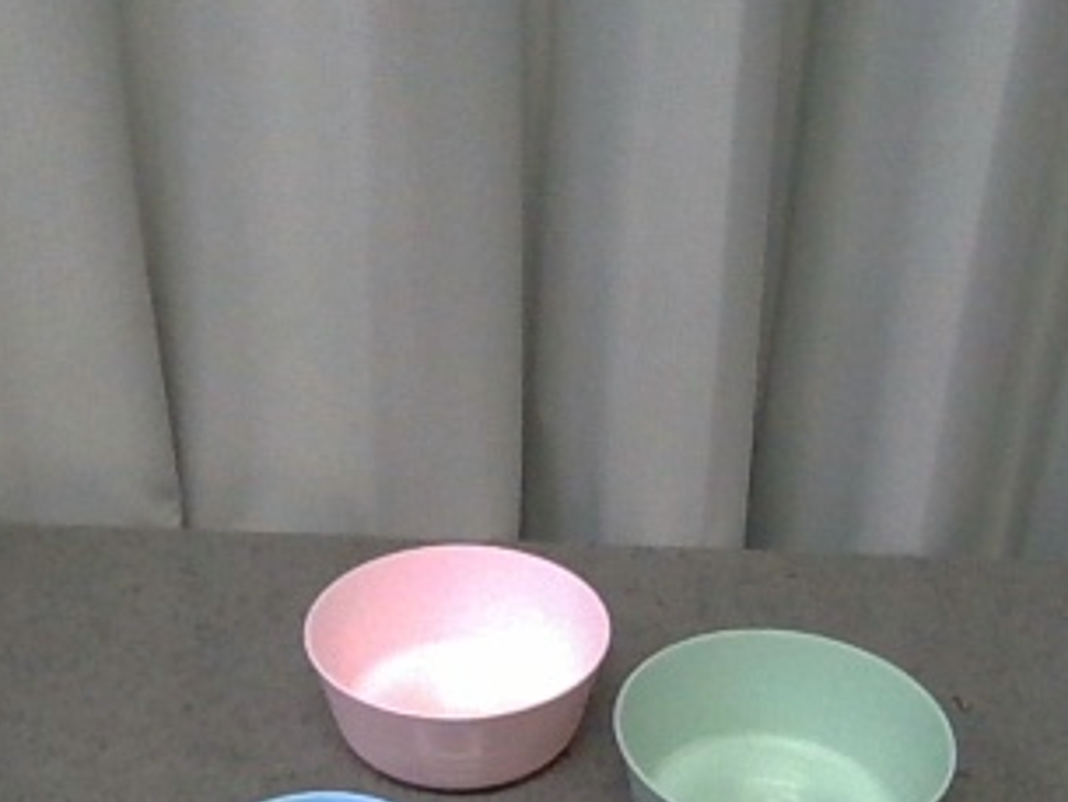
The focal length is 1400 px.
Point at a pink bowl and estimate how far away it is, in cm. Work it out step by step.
Pixel: (456, 667)
Edges: (313, 667), (600, 667)
Size in pixels = 600 − 313 = 287 px
Real size ≈ 11.4 cm
Distance from the camera = focal length × real size / size in pixels = 1400 × 11.4 / 287 = 55.6 cm
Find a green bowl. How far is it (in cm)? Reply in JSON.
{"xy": [782, 768], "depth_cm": 54.1}
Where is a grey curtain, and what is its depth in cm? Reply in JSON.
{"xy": [523, 82], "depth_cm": 60.8}
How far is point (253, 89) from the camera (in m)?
0.598
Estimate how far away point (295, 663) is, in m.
0.610
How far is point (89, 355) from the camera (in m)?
0.659
